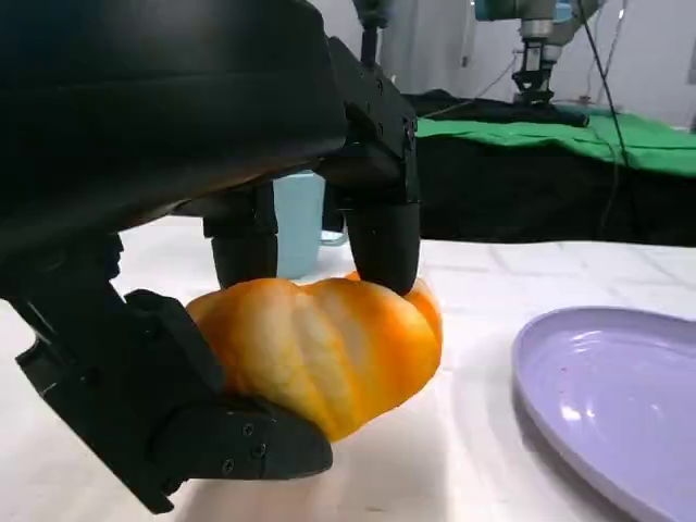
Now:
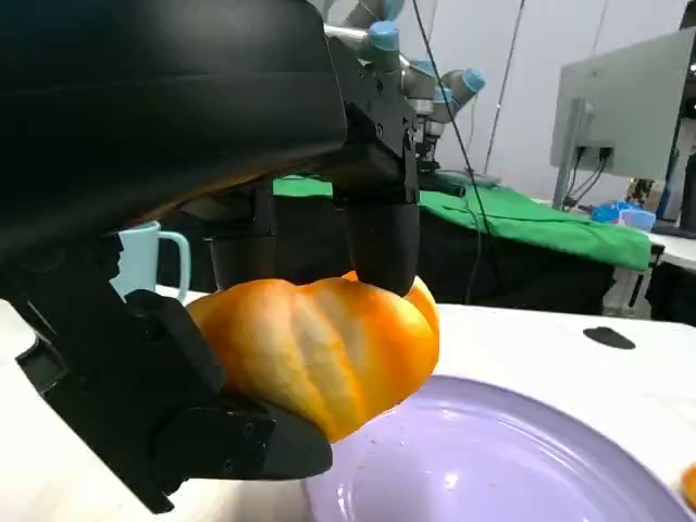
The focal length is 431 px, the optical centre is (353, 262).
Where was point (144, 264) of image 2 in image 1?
[307, 209]
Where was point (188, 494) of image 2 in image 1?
[402, 407]
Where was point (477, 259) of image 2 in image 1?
[612, 194]
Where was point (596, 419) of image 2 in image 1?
out of view
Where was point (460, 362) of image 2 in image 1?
[621, 299]
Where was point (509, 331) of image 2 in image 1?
[666, 268]
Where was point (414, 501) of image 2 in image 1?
[615, 425]
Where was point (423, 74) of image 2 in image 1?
out of view
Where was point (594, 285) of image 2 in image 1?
out of view
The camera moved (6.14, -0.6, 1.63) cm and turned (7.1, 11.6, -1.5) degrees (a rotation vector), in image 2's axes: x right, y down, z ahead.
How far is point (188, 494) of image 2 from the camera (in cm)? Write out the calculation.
Same point in image 1: (402, 407)
Lens distortion: small
Corrected for the turn = (402, 407) rotated by (-7.1, -11.6, 1.5) degrees = (310, 469)
Shift in x = 310 − 188 = 122 px
Pixels from centre = 310 − 353 = -43 px
Depth = (focal length × move right − pixels from centre × move ahead) / shift = (431 × 6.14 − (-43) × 1.63) / 122 = (2646.34 − (-70.09)) / 122 = 2716.43 / 122 = 22.3 cm
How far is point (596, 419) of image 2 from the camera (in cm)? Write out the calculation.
Same point in image 1: out of view, so can't triangulate
Estimated depth ≈ 35.3 cm
